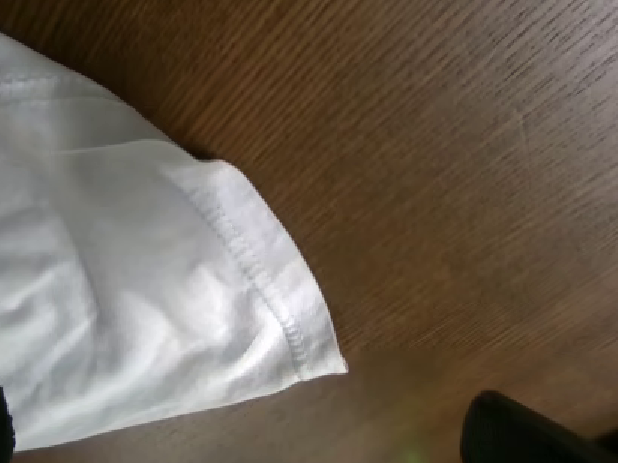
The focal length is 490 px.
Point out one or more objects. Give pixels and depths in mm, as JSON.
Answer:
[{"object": "shirt", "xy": [257, 297], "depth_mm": 183}]

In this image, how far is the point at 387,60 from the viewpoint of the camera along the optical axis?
0.139m

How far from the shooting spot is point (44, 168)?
0.148 m

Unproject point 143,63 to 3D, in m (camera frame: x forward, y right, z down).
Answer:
(0.133, -0.047, -0.048)

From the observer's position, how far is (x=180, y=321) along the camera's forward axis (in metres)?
0.186

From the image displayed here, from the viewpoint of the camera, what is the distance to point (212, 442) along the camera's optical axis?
0.784 ft

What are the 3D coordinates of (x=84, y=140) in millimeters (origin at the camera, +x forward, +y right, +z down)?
(143, -70, -29)

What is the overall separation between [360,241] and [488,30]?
0.074 m

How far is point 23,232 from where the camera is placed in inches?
6.26

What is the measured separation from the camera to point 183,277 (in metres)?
0.175

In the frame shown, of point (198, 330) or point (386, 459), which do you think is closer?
point (198, 330)

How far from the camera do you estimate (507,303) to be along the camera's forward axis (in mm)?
195

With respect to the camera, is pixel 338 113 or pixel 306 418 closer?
pixel 338 113

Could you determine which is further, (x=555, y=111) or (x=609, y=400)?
(x=609, y=400)

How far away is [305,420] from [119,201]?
0.456 ft

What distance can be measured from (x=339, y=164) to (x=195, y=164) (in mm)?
45

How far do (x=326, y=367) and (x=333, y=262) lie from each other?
2.12 inches

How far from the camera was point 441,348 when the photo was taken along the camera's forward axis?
208mm
